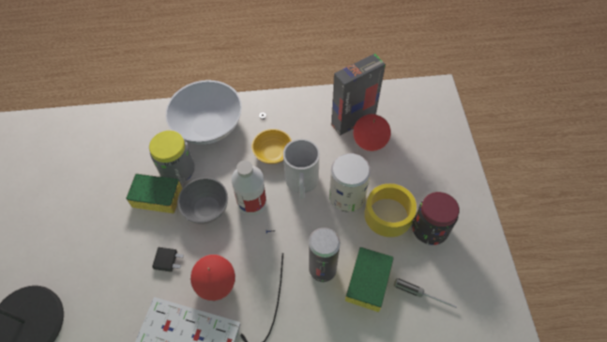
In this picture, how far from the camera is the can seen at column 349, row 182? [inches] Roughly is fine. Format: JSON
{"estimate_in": 36}
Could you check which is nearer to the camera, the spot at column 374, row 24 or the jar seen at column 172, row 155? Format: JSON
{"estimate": "jar seen at column 172, row 155"}
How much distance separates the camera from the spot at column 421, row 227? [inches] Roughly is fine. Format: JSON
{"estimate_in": 36}
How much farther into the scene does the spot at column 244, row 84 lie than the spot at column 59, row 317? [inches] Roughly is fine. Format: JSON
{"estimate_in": 60}
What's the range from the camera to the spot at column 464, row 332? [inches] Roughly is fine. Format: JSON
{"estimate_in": 34}
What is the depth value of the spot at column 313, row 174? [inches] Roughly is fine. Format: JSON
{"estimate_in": 38}
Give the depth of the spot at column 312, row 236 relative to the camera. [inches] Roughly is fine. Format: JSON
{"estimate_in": 32}
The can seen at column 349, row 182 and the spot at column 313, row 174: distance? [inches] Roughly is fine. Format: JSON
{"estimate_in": 4}
